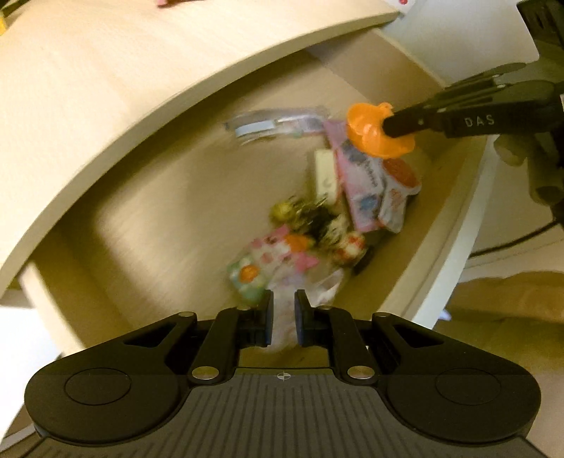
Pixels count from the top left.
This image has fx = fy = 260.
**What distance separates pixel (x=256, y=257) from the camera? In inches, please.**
7.9

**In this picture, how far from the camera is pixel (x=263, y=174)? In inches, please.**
9.6

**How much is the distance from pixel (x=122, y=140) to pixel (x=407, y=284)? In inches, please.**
7.0

